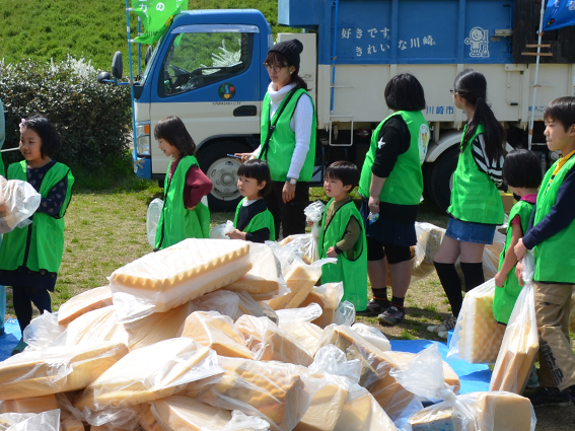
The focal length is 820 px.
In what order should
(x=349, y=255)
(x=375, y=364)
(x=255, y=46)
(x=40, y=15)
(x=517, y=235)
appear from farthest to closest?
(x=40, y=15) → (x=255, y=46) → (x=349, y=255) → (x=517, y=235) → (x=375, y=364)

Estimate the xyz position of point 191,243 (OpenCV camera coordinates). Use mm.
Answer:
(-453, 134, 3852)

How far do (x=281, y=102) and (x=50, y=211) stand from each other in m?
2.04

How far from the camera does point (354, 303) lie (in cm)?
578

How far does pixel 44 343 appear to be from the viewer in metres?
3.69

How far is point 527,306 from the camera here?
4464 millimetres

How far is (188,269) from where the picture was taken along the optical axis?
3554 mm

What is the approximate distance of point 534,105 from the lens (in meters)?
10.4

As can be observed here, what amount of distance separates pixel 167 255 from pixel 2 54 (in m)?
18.1

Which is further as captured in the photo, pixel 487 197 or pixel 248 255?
pixel 487 197

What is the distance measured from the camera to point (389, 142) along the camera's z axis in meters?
5.77

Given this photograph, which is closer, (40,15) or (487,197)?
(487,197)

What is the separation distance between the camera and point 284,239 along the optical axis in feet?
19.6

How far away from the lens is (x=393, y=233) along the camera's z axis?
5989 millimetres

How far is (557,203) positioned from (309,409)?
2.00 metres

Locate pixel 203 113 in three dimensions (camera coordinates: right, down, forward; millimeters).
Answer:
(-1021, -1241, 9925)

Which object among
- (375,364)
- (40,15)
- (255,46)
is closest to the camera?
(375,364)

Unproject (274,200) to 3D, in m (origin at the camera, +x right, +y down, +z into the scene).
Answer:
(-0.11, -0.12, 6.57)

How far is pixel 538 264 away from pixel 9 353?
3142mm

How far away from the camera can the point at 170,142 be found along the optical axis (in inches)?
192

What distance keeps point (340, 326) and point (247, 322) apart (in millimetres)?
616

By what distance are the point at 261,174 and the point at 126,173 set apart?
297 inches
